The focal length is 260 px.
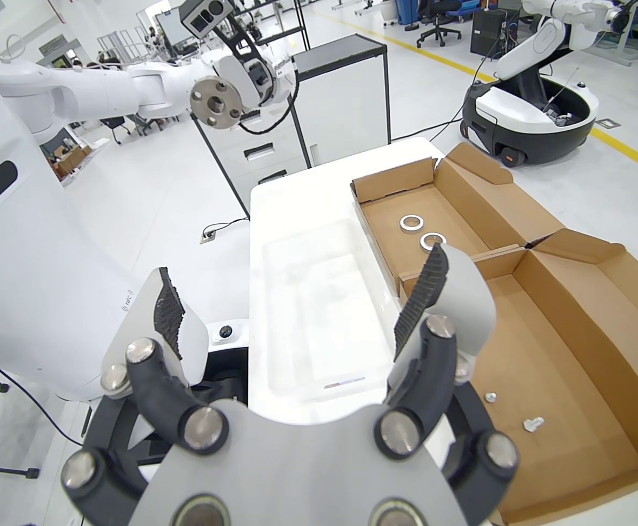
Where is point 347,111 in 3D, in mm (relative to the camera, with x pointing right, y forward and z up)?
(104, 982, 588)

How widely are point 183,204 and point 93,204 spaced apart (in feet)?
5.074

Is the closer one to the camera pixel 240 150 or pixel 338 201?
pixel 338 201

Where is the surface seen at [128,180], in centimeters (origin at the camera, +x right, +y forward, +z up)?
(-234.9, 300.1, 100.3)

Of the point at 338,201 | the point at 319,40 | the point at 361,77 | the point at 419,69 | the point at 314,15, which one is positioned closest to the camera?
the point at 338,201

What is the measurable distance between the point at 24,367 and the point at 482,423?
51.8cm

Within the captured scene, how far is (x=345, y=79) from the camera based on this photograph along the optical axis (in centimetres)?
89.3

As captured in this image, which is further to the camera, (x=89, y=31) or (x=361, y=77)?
(x=89, y=31)

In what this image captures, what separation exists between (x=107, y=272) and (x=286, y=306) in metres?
0.312

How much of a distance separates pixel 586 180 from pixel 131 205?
3684mm

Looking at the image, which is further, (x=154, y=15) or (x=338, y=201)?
(x=154, y=15)

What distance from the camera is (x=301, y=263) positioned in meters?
0.604

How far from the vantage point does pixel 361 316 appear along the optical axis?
0.487m

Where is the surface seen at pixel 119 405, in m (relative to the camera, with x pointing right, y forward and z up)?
(-0.056, 0.070, -0.040)

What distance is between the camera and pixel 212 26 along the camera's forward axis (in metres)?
0.294

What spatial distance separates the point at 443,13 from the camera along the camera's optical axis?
338.5cm

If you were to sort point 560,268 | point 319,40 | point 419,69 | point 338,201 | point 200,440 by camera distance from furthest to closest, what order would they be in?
point 319,40 > point 419,69 > point 338,201 > point 560,268 > point 200,440

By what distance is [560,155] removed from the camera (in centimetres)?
154.1

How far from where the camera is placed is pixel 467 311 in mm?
83

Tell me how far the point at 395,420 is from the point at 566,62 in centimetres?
257.4

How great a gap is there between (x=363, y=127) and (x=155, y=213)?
6.964ft

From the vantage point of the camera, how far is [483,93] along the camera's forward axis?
1.641 metres

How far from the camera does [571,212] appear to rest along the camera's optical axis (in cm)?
135.2
